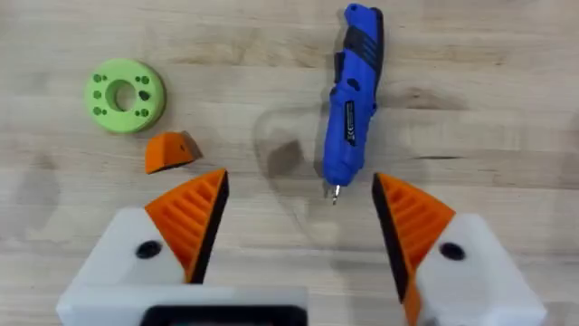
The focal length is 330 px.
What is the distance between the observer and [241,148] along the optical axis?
1.357ft

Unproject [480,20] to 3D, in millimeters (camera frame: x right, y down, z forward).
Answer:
(224, -165, 395)

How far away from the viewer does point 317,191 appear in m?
0.415

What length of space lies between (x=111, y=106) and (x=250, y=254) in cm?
24.9

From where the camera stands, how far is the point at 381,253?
0.418m

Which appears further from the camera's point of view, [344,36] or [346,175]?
[344,36]

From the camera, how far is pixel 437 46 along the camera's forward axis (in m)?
0.399

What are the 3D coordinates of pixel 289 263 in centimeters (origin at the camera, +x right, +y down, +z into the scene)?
(-0.6, 13.5, 42.3)

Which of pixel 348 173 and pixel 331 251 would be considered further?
pixel 331 251

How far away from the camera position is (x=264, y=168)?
415 mm

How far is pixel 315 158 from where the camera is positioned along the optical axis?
41.2cm

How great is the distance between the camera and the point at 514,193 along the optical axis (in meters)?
0.408

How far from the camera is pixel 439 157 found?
0.408m

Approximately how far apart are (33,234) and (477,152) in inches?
22.55

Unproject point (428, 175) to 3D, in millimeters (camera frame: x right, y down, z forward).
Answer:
(166, 21, 410)

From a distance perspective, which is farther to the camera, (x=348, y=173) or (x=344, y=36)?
(x=344, y=36)

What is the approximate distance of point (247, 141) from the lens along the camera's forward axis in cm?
41.3

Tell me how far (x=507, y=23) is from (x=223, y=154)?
0.377 meters

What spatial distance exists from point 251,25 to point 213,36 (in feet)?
0.162

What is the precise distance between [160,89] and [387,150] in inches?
11.30

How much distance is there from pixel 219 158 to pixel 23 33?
28.8cm
